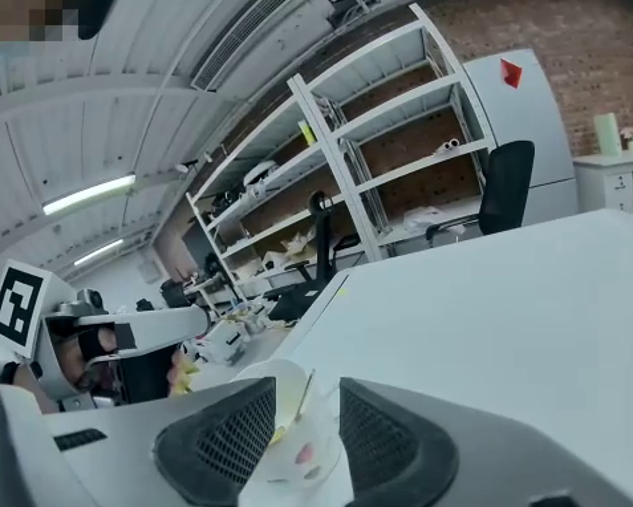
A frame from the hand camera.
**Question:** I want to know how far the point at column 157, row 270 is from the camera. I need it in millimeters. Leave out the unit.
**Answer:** 5151

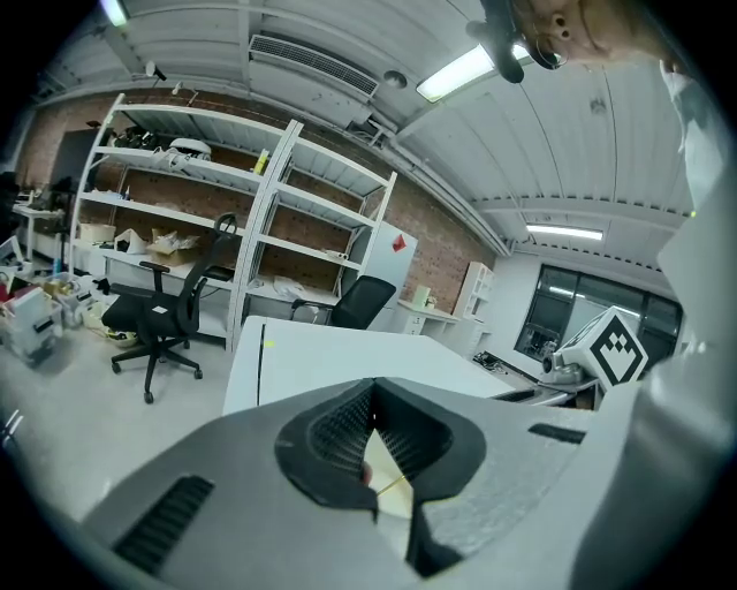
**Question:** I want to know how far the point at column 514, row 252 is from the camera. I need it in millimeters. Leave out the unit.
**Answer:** 3662

